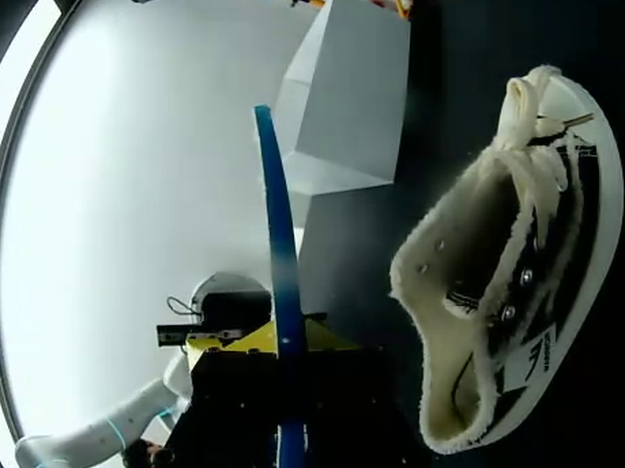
- how much further back is the surface at x=119, y=270 compared to the surface at x=459, y=248
[mm] Roughly is fine. Number only.
= 1173
- I'd like the distance from the camera to the surface at x=79, y=125. [mm] Roughly is fine. Number only.
= 1184
- Camera distance of the surface at x=390, y=295 in mm? Roughly is fine. Number only.
= 329
- Which of these is closer to the viewer: the surface at x=139, y=93 or the surface at x=527, y=279?
= surface at x=527, y=279
